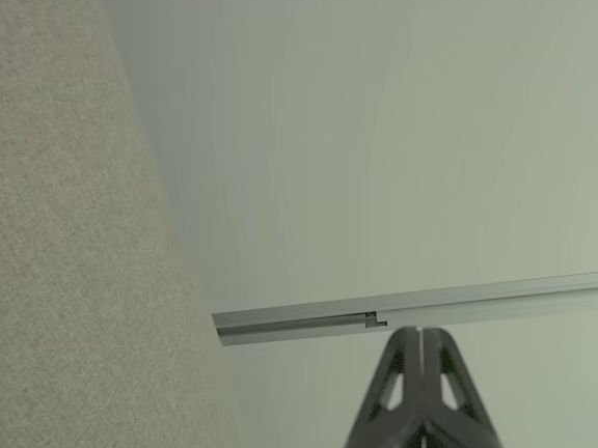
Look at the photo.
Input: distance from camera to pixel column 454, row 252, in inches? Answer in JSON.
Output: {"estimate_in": 27.7}
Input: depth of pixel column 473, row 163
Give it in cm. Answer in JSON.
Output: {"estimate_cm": 65.4}
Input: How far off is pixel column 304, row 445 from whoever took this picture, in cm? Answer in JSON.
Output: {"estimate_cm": 85.8}
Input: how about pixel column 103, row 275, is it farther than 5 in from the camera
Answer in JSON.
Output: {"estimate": true}
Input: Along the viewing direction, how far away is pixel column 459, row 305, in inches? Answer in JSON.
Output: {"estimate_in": 28.4}
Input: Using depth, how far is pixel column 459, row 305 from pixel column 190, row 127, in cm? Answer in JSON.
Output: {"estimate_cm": 42.6}
